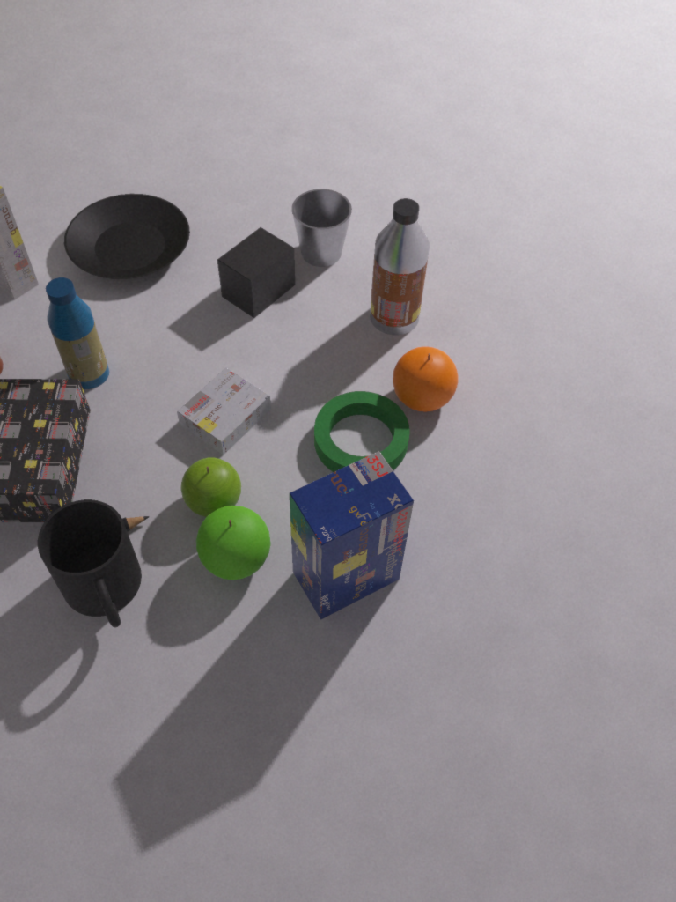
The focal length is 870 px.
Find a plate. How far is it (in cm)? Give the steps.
Location: (127, 236)
Opposite edges: (64, 236), (188, 236)
Apparent span = 188 − 64 = 124 px
Actual span ≈ 16.8 cm
Depth = focal length × actual span ÷ apparent span = 870 × 16.8 ÷ 124 = 117.9 cm
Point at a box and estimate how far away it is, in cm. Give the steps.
Location: (224, 410)
Opposite edges: (197, 436), (251, 383)
Apparent span = √((251 − 197)² + (436 − 383)²) = 76 px
Actual span ≈ 9.1 cm
Depth = focal length × actual span ÷ apparent span = 870 × 9.1 ÷ 76 = 104.2 cm
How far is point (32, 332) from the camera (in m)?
1.107
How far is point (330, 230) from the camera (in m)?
1.118
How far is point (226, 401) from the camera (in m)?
1.018
